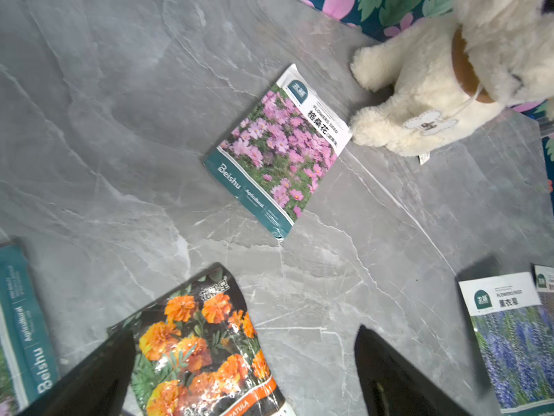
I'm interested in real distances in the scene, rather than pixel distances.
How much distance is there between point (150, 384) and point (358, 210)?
27.8 cm

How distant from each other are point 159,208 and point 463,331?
1.450 feet

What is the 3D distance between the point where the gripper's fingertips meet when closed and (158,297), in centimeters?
13.5

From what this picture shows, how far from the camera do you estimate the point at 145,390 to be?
173 millimetres

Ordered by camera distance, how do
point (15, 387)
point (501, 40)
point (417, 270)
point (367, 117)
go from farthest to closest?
point (417, 270) → point (367, 117) → point (501, 40) → point (15, 387)

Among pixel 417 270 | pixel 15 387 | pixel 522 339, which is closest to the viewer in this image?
pixel 15 387

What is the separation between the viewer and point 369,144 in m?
0.33

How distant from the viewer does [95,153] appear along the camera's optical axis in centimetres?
18.3

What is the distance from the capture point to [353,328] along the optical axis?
10.98 inches

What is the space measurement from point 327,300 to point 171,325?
0.17 meters

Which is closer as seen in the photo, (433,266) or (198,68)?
(198,68)

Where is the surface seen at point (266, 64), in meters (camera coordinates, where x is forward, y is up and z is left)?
(0.282, 0.162, 0.015)

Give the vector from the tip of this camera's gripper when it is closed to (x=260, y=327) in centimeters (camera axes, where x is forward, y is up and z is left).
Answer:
(13.4, -6.0, 0.6)

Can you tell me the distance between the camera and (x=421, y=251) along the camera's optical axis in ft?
1.17

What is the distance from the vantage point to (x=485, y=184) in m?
0.46

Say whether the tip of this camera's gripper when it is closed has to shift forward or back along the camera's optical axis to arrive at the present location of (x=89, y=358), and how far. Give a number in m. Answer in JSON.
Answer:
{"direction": "back", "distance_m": 0.035}

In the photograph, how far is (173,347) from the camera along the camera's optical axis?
18.6 centimetres

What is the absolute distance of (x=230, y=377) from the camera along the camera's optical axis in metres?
0.20

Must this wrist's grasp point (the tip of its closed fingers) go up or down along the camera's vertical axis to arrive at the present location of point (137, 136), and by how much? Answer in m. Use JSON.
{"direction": "up", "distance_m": 0.113}

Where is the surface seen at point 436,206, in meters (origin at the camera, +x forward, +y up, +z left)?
(0.388, 0.001, -0.241)

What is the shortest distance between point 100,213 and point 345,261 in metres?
0.26

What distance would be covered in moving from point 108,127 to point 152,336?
6.85 inches

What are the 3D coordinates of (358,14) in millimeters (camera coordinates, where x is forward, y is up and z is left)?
(368, 271, -120)

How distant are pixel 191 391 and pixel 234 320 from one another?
0.201 ft

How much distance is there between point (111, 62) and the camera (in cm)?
20.0

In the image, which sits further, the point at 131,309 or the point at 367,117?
the point at 367,117

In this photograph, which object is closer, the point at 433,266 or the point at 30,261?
the point at 30,261
